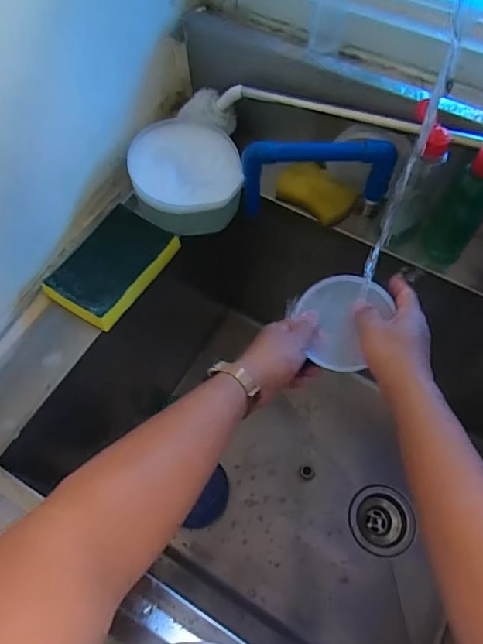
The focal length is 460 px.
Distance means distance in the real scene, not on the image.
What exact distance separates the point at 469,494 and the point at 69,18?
23.59 inches

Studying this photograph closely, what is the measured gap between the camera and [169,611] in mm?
420

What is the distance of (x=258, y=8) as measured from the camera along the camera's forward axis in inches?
24.09

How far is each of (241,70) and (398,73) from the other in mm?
203

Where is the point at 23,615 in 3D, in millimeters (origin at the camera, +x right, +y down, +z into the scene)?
(-98, 131, 205)

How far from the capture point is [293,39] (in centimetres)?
62.2

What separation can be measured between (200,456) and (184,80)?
1.879 feet

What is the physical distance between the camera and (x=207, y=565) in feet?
2.514

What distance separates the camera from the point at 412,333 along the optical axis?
0.439 meters

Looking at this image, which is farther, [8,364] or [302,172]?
[302,172]

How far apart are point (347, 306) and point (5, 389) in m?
0.395

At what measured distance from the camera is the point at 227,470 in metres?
0.851

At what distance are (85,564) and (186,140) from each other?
0.510 meters

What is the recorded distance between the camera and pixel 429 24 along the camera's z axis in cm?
54.0

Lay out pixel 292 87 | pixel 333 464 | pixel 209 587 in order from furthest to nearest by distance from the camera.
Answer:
pixel 333 464 > pixel 209 587 > pixel 292 87

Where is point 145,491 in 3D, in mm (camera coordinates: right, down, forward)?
(-65, 114, 308)

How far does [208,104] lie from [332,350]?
0.378m

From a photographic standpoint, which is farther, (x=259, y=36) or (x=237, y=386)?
(x=259, y=36)

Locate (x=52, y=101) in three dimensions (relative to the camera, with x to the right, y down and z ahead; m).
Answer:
(-0.210, -0.244, 0.508)

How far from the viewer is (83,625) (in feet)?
0.762

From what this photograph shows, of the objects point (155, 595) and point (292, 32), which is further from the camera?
point (292, 32)

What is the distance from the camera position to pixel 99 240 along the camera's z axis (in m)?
0.569

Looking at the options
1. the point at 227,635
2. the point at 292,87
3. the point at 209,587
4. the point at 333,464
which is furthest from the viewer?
the point at 333,464
